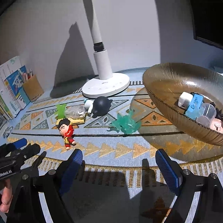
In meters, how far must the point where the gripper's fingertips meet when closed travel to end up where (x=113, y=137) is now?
0.054

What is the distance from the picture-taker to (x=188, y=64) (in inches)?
8.73

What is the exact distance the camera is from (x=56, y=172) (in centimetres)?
6.7

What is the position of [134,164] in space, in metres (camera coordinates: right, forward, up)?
(0.031, 0.133, -0.074)

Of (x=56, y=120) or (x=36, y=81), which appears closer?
(x=56, y=120)

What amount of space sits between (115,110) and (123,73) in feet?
0.720

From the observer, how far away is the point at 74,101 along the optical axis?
1.028 feet

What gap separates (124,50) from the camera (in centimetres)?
34.2

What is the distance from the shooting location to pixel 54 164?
15.5 centimetres

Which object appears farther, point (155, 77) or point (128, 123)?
point (155, 77)

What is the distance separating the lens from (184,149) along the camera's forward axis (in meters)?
0.127

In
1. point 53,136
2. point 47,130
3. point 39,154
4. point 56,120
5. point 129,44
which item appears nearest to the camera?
point 39,154

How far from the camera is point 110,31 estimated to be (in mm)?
300

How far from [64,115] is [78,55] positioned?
276mm

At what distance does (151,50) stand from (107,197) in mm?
428

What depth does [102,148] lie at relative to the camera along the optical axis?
0.166m

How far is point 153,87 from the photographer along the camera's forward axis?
0.209 meters

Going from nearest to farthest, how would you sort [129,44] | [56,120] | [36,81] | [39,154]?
[39,154], [56,120], [129,44], [36,81]

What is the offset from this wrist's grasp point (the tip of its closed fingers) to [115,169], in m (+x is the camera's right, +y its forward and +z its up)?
(-0.005, 0.007, -0.033)

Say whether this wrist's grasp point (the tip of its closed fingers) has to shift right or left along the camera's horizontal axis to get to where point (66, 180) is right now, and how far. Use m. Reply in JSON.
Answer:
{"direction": "left", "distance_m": 0.047}

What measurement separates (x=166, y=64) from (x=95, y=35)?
0.224 m

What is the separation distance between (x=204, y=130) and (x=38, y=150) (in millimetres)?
240

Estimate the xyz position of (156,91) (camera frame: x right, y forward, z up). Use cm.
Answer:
(9.6, 21.3, 4.6)

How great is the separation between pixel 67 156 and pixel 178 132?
201 millimetres

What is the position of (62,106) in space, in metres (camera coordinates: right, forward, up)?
(-0.125, 0.252, 0.015)

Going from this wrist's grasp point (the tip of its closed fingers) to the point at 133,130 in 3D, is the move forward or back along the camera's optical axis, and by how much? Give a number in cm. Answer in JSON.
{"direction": "forward", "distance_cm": 4.7}

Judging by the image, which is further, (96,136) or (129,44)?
(129,44)
